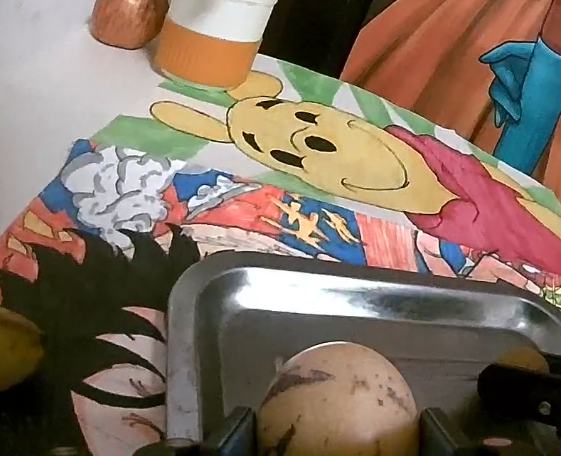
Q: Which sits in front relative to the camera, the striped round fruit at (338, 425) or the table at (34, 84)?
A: The striped round fruit.
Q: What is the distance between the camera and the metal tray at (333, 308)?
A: 22 centimeters.
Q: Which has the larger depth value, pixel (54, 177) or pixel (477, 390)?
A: Pixel (54, 177).
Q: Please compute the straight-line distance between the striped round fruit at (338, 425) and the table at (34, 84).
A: 31 centimeters.
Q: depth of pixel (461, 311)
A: 24 centimeters.
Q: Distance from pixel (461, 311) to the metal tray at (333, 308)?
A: 7 centimeters.
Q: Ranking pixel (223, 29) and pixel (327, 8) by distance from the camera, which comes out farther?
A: Pixel (327, 8).
